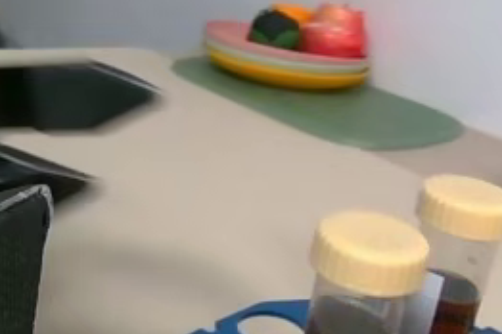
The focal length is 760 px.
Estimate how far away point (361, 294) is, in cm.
21.9
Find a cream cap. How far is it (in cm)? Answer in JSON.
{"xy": [366, 252], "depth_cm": 21.7}
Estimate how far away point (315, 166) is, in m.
0.622
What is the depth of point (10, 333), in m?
0.087
